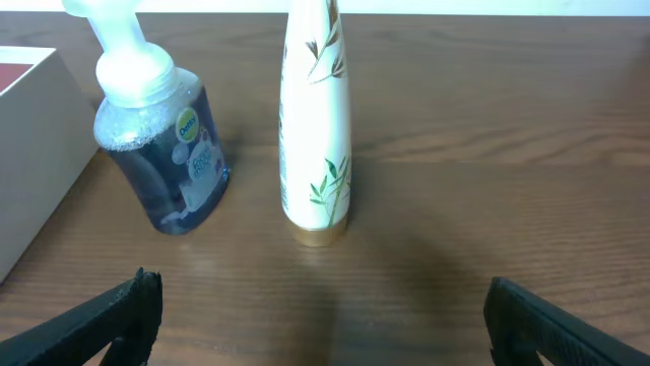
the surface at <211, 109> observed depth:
36.3 cm
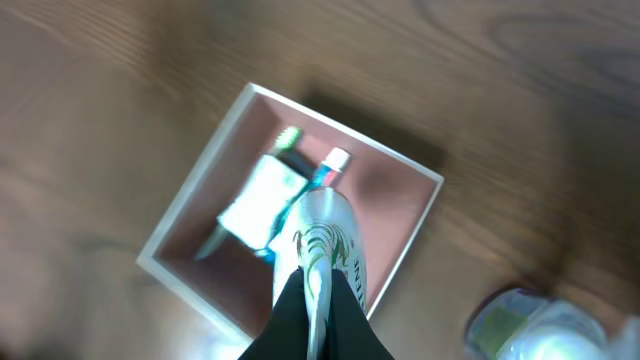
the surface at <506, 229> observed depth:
31.9 cm
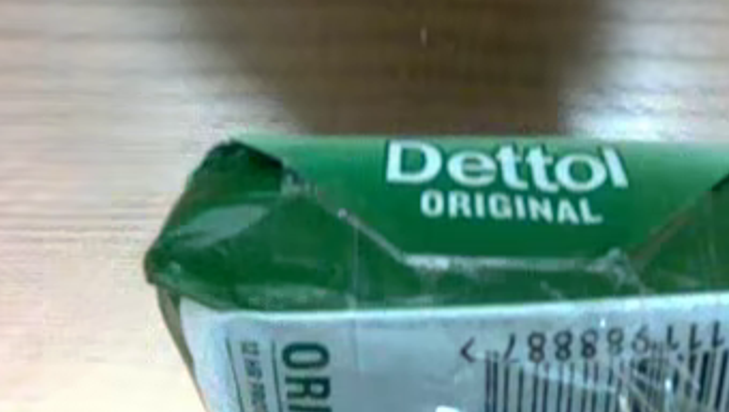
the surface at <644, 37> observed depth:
9.6 cm
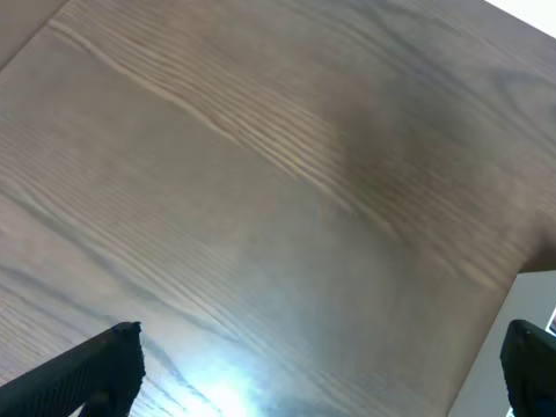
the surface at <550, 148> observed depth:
43.0 cm
